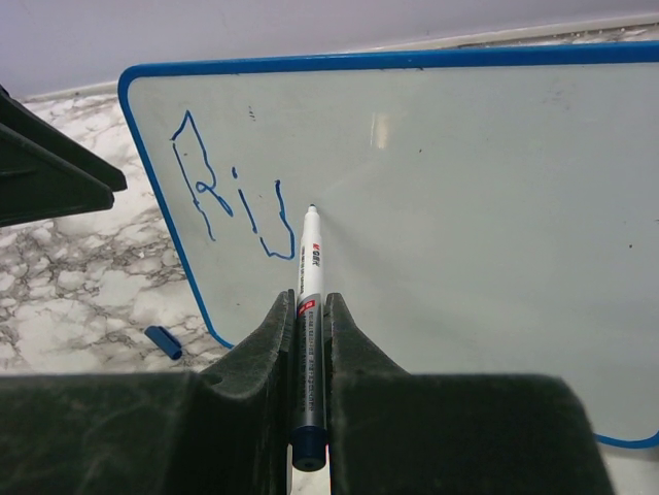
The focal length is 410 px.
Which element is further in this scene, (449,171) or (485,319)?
(485,319)

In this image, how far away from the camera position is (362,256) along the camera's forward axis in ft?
0.715

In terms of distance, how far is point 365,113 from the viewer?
173 mm

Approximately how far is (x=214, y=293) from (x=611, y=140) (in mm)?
245

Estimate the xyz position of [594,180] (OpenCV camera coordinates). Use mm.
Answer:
(100, -27, 153)

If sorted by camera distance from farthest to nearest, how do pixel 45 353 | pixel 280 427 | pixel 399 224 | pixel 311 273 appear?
pixel 45 353 → pixel 399 224 → pixel 311 273 → pixel 280 427

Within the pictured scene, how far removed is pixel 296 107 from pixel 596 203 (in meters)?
0.132

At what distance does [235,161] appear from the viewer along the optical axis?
0.214 meters

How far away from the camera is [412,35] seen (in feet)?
1.779

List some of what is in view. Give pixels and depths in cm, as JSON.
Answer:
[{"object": "white marker", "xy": [311, 259], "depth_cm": 16.0}, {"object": "board", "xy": [463, 206], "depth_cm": 17.9}]

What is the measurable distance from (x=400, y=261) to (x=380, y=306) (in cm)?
3.7

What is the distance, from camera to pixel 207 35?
0.586 m

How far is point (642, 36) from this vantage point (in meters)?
0.434

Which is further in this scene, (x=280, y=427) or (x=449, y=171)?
(x=449, y=171)

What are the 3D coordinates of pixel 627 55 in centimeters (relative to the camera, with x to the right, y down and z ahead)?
(9.5, -6.3, 12.9)

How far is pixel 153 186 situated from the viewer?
24.9 cm

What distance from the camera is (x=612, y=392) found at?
207 millimetres

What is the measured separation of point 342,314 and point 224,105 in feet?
0.426
